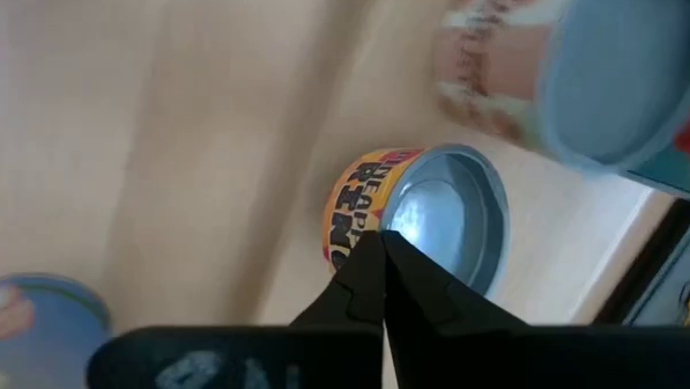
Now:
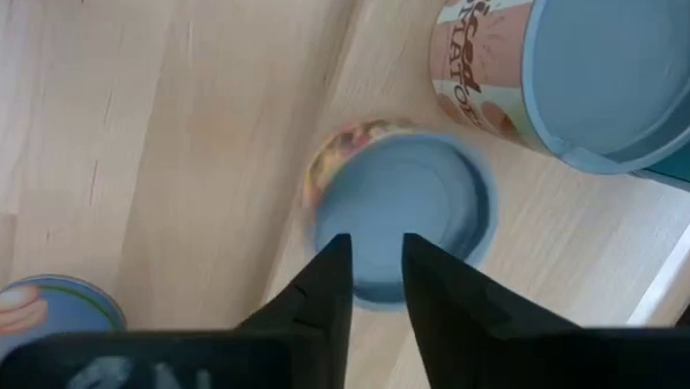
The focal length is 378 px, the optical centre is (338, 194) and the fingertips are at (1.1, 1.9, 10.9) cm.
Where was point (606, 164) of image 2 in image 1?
[597, 167]
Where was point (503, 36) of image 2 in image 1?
[520, 51]
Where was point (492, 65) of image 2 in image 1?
[506, 76]
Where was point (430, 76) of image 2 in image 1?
[433, 76]
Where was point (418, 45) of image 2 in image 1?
[421, 44]
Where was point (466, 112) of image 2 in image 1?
[471, 114]
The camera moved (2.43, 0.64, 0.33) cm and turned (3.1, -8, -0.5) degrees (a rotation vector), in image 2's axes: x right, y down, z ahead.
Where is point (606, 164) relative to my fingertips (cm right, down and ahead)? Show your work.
In image 1: (597, 167)
Lens distortion: small
With the camera's turn undone = (597, 167) rotated by (-3.1, 8, 0.5) degrees = (683, 188)
Disparity in x = 683 - 606 = 77 px
Pixels from centre = 683 - 338 = 345 px
Depth = (focal length * move right - pixels from centre * move ahead) / disparity = (378 * 2.43 - 345 * 0.33) / 77 = (918.54 - 113.85) / 77 = 804.69 / 77 = 10.5 cm
Right of the camera = (x - centre x) * depth / focal length = (606 - 338) * 10.5 / 378 = 7.4 cm
Down from the camera = (y - centre y) * depth / focal length = (164 - 194) * 10.5 / 378 = -0.8 cm
From the fingertips = (right, down, depth) - fingertips = (7.4, -0.8, 10.5) - (1.1, 1.9, 10.9) = (6.3, -2.7, -0.4) cm
Would the fingertips close on that exact spot? no
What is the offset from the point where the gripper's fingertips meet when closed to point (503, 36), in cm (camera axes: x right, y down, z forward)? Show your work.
In image 1: (520, 51)
Lens distortion: small
With the camera's turn undone = (520, 51) rotated by (-3.1, 8, 0.5) degrees = (587, 65)
Disparity in x = 587 - 503 = 84 px
Pixels from centre = 587 - 338 = 249 px
Depth = (focal length * move right - pixels from centre * move ahead) / disparity = (378 * 2.43 - 249 * 0.33) / 84 = (918.54 - 82.17) / 84 = 836.37 / 84 = 10.0 cm
Right of the camera = (x - centre x) * depth / focal length = (503 - 338) * 10.0 / 378 = 4.4 cm
Down from the camera = (y - centre y) * depth / focal length = (36 - 194) * 10.0 / 378 = -4.2 cm
From the fingertips = (right, down, depth) - fingertips = (4.4, -4.2, 10.0) - (1.1, 1.9, 10.9) = (3.3, -6.1, -0.9) cm
Would the fingertips close on that exact spot? no
